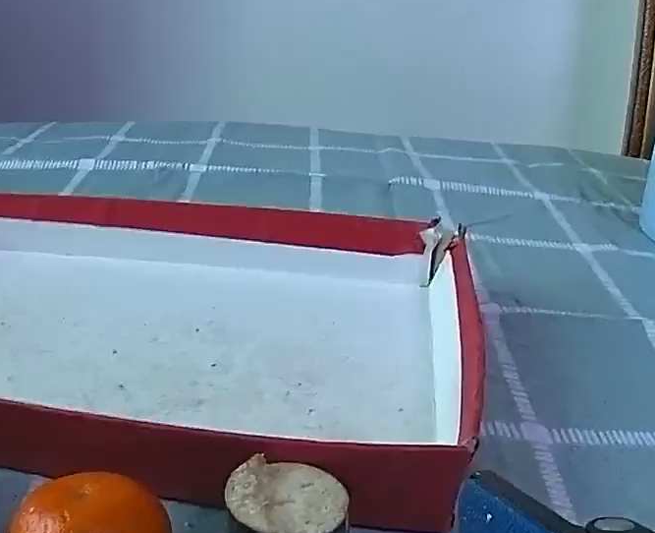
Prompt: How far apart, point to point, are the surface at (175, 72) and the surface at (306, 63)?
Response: 24.2 cm

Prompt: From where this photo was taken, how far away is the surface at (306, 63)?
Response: 120.7 cm

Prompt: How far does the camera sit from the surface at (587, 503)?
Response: 24.5 cm

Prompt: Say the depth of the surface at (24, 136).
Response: 67.4 cm

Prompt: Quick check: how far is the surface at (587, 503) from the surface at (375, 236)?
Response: 19.5 cm

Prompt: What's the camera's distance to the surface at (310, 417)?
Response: 28.4 cm

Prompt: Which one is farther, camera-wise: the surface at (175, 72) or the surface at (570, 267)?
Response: the surface at (175, 72)

